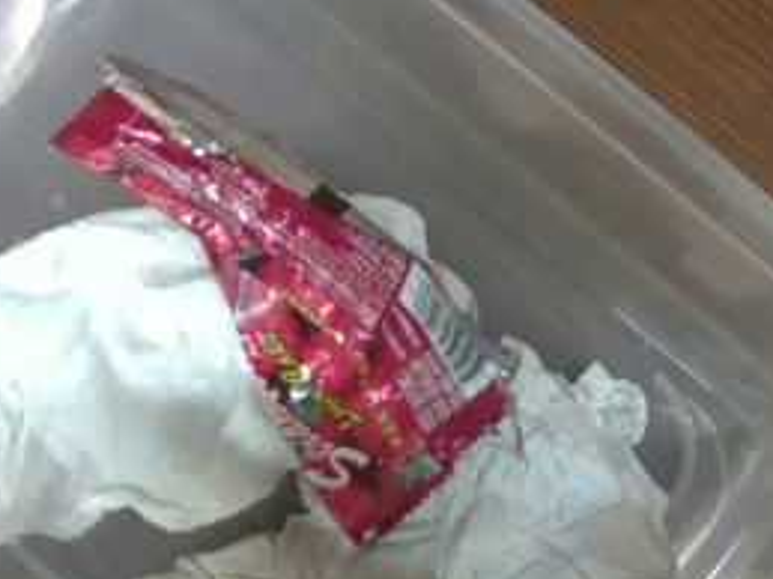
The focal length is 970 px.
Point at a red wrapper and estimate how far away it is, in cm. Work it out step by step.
Pixel: (380, 371)
Opposite edges: (112, 66), (448, 473)
Apparent size = sqrt((448 - 112)^2 + (473 - 66)^2) = 528 px
True size ≈ 13.0 cm
Distance from the camera = focal length * true size / apparent size = 970 * 13.0 / 528 = 23.9 cm
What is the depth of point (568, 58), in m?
0.189
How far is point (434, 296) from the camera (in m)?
0.242
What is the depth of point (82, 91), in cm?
29.6
